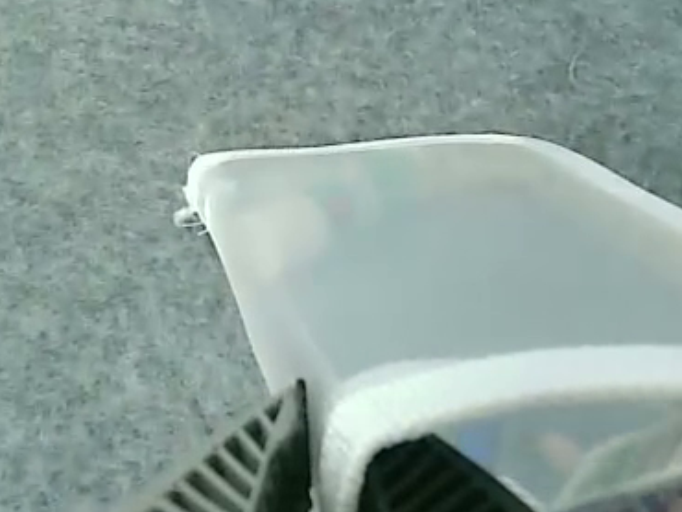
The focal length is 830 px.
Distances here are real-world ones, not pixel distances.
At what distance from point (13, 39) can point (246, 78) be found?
0.087 m

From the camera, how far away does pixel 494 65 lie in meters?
0.325

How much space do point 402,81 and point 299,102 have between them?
0.132 ft

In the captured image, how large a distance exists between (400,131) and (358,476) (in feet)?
0.722

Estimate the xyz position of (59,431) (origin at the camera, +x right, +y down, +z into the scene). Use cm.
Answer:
(-9.3, 5.8, 28.0)

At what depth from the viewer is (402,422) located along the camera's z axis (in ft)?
0.368

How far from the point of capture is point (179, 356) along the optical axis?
289mm

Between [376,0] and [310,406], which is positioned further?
[376,0]

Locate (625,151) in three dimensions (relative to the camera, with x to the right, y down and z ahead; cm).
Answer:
(11.0, -4.0, 31.8)

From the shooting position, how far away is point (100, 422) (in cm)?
28.0

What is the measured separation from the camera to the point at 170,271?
11.79 inches

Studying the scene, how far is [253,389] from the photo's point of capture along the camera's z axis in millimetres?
286

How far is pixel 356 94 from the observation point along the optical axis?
32.1 centimetres

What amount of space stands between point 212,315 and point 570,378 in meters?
0.193

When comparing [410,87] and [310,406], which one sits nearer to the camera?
[310,406]

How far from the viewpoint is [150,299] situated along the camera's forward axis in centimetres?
29.5

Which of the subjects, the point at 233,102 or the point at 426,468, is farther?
the point at 233,102

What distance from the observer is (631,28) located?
1.090 ft

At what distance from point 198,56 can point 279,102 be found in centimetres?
3.6

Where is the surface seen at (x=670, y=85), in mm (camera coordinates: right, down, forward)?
(129, -67, 326)

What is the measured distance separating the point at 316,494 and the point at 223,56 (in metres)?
0.235
